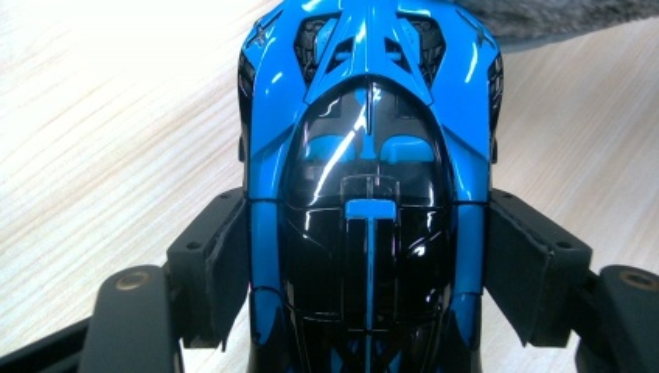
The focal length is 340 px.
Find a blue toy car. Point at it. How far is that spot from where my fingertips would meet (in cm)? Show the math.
Where the fingertips would meet: at (360, 206), depth ~ 11.2 cm
Blue toy car: at (372, 75), depth ~ 7.7 cm
Forward = object depth - fingertip depth = 7.7 - 11.2 = -3.5 cm
Right of the fingertips ~ -0.1 cm
Down from the fingertips ~ -3.2 cm
Distance = sqrt(forward**2 + right**2 + down**2) = sqrt((-3.5)**2 + (-0.1)**2 + (-3.2)**2) = 4.7 cm
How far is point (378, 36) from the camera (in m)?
0.078
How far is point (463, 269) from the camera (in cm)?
7.8
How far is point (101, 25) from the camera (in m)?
0.201
